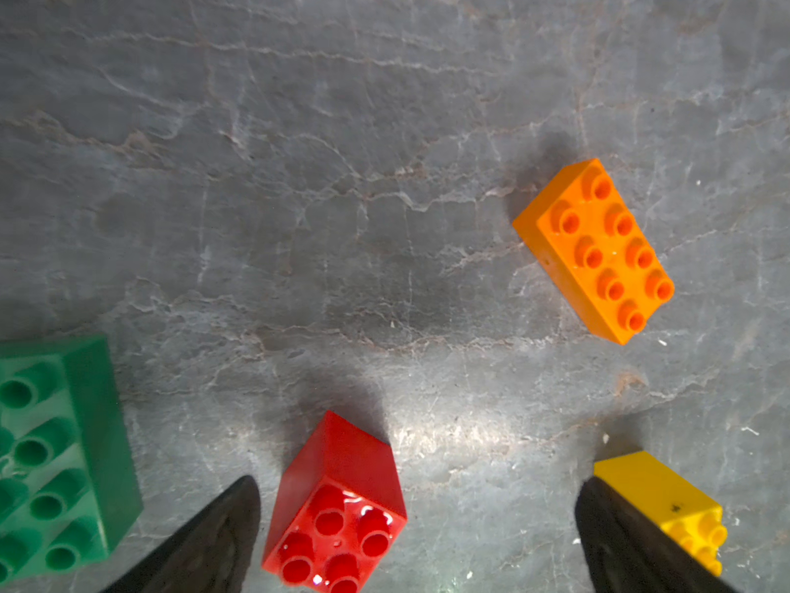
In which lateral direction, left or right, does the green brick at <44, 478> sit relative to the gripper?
Left.

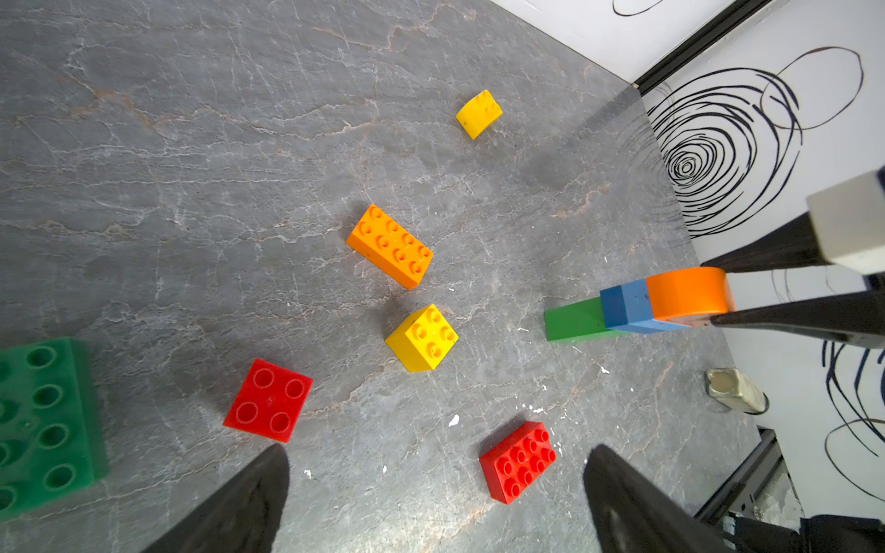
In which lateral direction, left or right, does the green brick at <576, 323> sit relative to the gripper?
Right.

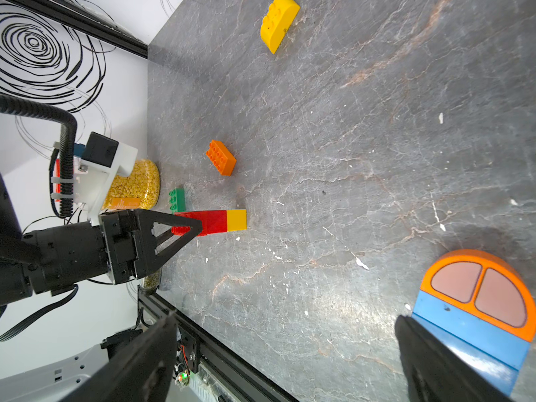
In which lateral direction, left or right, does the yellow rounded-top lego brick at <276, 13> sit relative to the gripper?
Left.

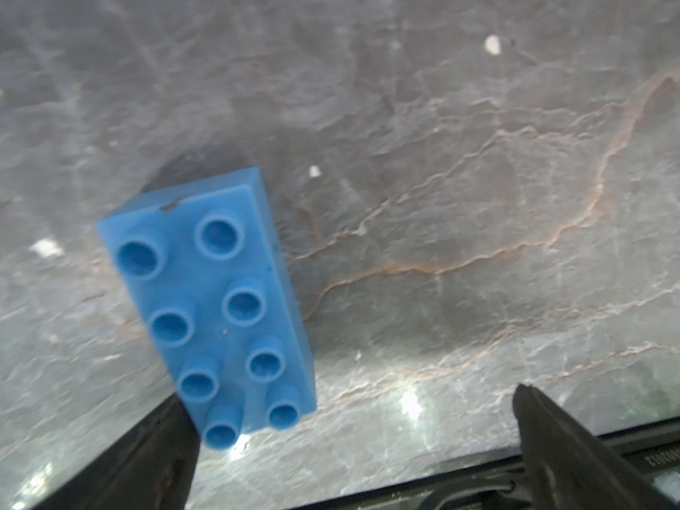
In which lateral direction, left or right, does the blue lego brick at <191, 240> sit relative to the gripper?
Left.

